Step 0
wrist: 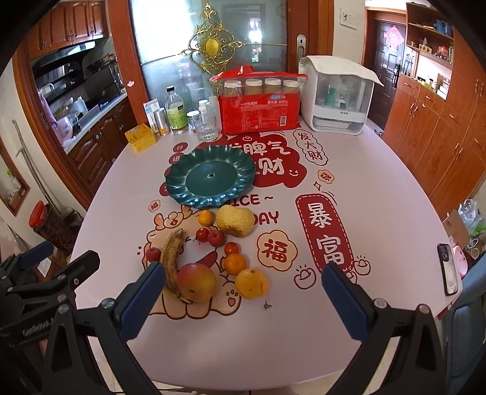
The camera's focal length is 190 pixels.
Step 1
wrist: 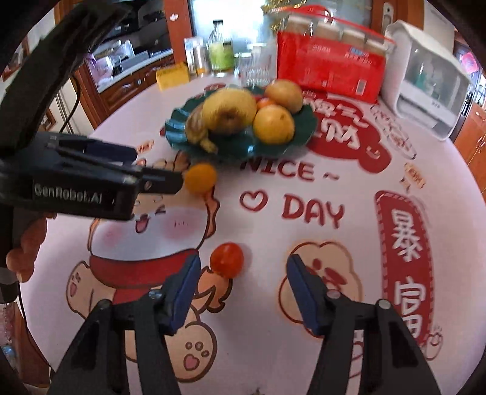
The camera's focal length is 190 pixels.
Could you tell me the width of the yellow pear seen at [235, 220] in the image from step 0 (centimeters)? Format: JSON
{"answer_cm": 7.5}

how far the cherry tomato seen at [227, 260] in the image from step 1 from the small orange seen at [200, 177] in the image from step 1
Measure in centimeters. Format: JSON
{"answer_cm": 9.2}

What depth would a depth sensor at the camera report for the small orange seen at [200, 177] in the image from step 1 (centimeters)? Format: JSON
{"answer_cm": 18.8}

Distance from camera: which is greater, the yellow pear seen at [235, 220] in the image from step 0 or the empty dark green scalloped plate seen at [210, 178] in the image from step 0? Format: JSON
{"answer": "empty dark green scalloped plate"}

